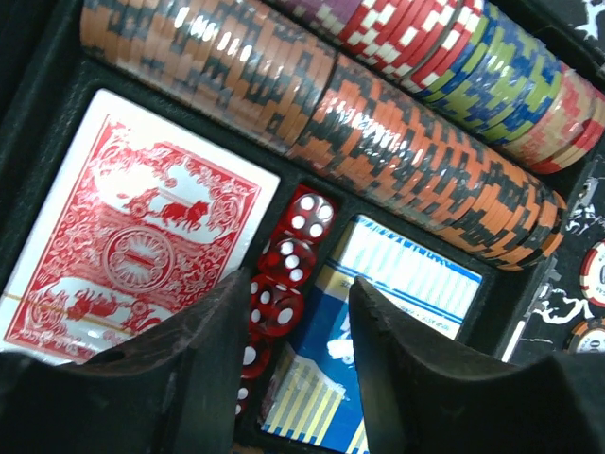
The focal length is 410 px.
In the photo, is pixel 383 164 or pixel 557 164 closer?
pixel 383 164

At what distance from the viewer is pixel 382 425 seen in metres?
0.08

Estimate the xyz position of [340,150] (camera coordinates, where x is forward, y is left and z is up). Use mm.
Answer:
(132, -12, 24)

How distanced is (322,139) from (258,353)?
8.1 cm

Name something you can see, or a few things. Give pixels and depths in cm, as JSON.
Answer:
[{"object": "red card deck", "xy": [132, 246], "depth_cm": 13.5}, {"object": "blue card box", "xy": [411, 279], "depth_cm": 16.3}]

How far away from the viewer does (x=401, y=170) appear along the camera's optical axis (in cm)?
13.6

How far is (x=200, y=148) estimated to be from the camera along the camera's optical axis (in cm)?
13.7

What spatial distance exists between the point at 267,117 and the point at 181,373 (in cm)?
8.3

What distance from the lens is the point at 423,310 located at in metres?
0.17

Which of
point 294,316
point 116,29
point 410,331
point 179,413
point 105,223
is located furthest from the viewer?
point 294,316

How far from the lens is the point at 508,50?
13.9cm

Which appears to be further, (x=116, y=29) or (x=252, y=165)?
(x=252, y=165)

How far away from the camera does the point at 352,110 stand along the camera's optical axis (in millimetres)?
127

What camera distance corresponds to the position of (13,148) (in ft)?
0.36

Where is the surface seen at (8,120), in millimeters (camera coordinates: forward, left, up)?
(106, 77, 28)

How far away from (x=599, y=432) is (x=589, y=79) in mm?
188

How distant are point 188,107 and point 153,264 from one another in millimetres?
54

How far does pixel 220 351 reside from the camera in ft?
0.30
